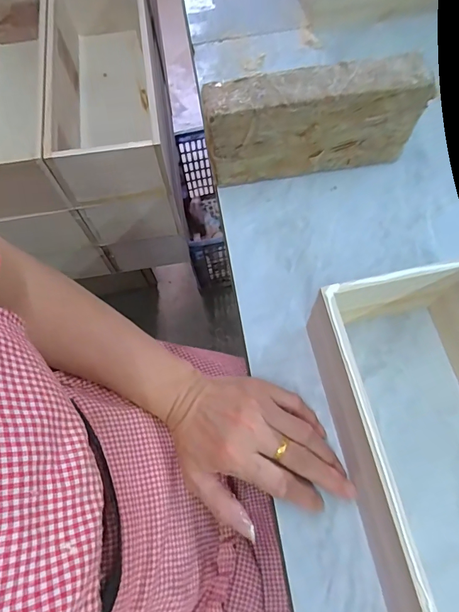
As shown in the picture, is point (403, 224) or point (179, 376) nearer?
point (179, 376)

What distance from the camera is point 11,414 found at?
175 mm

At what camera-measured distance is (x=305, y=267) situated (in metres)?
0.40

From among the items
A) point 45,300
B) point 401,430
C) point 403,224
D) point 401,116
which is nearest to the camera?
point 45,300

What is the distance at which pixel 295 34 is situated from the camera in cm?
53.2

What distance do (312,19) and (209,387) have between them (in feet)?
1.60

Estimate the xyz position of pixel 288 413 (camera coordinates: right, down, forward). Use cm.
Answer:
(4.7, 8.7, 32.3)

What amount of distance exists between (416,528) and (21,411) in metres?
0.31

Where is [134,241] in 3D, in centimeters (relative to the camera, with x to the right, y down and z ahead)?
(-14.2, -9.6, 60.0)

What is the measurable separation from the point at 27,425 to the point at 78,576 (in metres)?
0.07

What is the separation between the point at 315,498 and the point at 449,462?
122 millimetres

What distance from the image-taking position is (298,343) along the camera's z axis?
1.216 feet

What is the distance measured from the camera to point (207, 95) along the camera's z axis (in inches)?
14.21

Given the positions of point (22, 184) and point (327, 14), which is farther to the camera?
point (327, 14)

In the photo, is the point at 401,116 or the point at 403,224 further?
the point at 403,224

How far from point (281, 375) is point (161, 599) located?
0.651ft

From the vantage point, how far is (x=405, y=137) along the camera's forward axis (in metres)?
0.41

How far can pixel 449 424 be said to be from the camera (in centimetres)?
34.5

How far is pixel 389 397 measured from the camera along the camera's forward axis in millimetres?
353

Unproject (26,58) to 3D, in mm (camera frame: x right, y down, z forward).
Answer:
(-324, -396, 640)

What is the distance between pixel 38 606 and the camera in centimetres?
15.6

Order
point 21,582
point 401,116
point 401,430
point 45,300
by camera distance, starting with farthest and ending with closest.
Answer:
point 401,116 > point 401,430 > point 45,300 > point 21,582

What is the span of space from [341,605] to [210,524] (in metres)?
0.13
